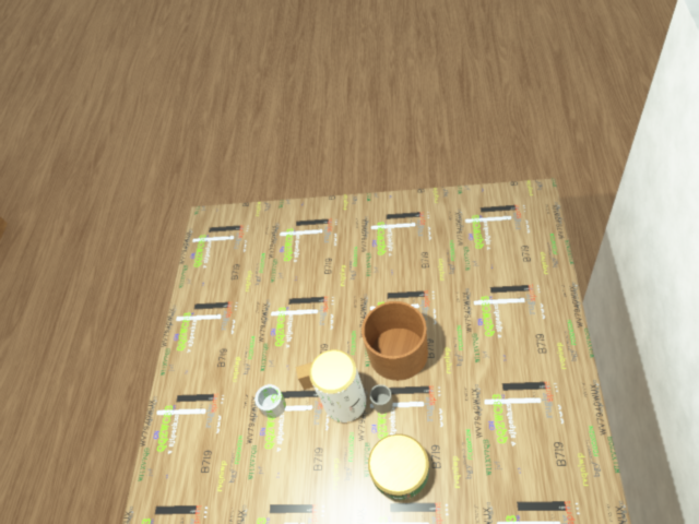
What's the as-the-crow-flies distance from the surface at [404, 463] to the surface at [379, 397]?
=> 118 millimeters
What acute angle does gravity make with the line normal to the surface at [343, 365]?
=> 0°
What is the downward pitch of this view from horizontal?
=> 54°
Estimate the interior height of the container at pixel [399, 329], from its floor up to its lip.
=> 80 millimeters
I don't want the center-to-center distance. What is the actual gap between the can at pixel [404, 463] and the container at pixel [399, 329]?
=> 95 millimeters
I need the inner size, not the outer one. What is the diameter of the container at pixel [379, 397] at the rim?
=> 28 millimeters
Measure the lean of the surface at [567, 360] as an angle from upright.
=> 90°
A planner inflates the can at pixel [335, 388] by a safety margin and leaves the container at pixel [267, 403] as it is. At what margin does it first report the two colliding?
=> 61 millimeters
